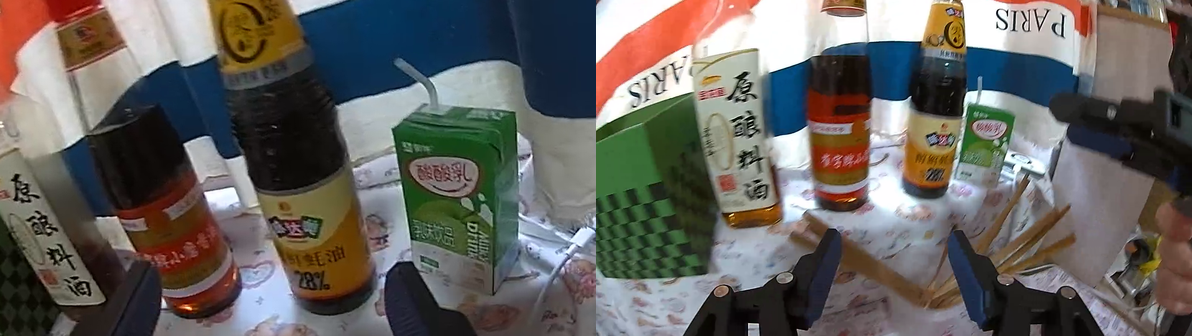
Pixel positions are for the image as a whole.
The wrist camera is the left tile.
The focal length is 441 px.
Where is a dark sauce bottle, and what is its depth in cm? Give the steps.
Location: (291, 173)
Endpoints: (233, 128), (329, 94)
Size in pixels = √((329 − 233)² + (128 − 94)²) = 102 px
Real size ≈ 5.4 cm
Distance = focal length × real size ÷ size in pixels = 441 × 5.4 ÷ 102 = 23.3 cm
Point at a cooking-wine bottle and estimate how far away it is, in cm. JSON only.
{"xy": [33, 215], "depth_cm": 28.3}
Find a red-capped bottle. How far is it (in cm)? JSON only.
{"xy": [170, 223], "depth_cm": 27.3}
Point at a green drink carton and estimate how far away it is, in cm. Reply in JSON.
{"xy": [456, 201], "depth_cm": 23.4}
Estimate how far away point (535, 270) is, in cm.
23.9
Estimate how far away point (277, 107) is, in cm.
21.8
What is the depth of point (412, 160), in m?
0.245
